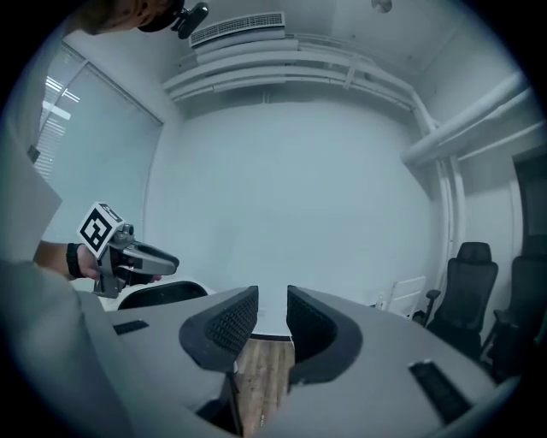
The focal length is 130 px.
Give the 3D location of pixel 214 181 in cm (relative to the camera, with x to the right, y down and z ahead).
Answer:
(-61.5, -40.6, 121.0)

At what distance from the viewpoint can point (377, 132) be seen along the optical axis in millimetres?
1123

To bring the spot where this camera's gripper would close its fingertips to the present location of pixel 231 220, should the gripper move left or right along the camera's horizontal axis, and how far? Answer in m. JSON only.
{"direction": "left", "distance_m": 0.404}

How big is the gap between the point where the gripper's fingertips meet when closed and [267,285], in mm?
1165

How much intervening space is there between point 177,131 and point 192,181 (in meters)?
0.815

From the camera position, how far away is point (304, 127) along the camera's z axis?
117.5 centimetres

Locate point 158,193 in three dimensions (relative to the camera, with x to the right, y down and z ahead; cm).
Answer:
(-126.3, -30.4, 110.8)

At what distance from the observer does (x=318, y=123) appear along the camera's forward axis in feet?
3.833

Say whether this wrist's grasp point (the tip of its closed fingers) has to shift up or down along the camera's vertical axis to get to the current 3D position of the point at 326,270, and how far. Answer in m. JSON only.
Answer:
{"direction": "down", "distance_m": 0.400}

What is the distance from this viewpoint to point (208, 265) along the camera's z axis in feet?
3.866

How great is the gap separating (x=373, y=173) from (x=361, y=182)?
0.207m

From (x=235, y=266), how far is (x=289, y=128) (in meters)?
1.499

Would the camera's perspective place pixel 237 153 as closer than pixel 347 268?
No

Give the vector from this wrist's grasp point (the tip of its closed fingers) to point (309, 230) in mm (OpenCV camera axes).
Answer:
(321, 26, 1026)

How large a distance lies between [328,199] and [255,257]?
85.9 cm

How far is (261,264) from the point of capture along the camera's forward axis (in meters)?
1.147

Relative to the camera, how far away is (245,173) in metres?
1.192

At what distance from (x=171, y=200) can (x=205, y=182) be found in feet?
1.616

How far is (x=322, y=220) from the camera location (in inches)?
44.45

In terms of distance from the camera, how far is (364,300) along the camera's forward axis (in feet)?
3.493

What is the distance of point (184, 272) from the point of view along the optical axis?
119.1 centimetres

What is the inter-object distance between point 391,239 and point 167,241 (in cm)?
244.7

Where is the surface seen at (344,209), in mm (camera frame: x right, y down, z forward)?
(647, -118, 1120)
